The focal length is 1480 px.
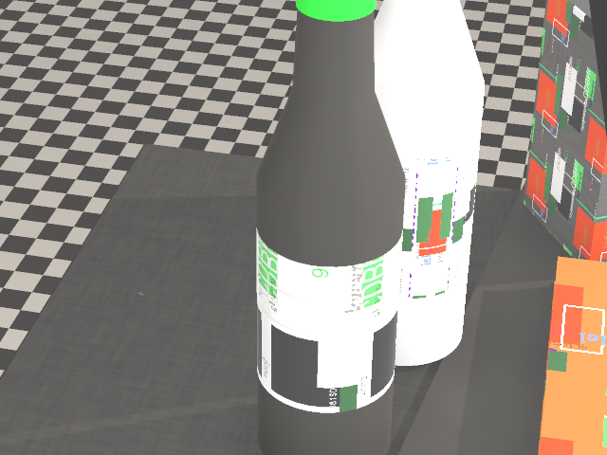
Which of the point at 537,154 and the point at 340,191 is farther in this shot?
the point at 537,154

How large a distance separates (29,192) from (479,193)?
1.41 meters

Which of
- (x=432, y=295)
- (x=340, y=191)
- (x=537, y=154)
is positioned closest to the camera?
(x=340, y=191)

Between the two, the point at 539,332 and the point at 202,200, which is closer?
the point at 539,332

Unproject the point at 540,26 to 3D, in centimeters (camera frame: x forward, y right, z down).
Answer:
(265.2, 42.4, -36.1)

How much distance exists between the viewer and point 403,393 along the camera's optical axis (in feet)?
2.29

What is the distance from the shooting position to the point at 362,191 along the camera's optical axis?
570 millimetres

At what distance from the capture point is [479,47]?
2576 millimetres

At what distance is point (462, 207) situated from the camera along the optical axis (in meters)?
0.67

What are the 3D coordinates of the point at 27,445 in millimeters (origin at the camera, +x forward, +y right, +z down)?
(664, -123, 98)

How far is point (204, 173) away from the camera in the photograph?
860mm

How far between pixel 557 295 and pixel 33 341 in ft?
0.85

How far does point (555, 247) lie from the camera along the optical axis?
0.80m

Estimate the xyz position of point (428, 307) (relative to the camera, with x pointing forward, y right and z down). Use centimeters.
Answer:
(69.3, 5.8, 3.7)

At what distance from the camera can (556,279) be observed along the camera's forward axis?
0.74m

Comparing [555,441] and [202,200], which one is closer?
[555,441]

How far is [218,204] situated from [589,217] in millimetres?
208

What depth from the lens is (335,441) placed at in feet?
2.08

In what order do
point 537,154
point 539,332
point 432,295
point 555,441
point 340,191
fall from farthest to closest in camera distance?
point 537,154 > point 539,332 > point 432,295 > point 555,441 > point 340,191

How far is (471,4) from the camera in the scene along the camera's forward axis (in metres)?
2.73

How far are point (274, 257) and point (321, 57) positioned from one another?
0.09m

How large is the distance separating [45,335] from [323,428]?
173mm

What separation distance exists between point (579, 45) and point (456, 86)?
129mm
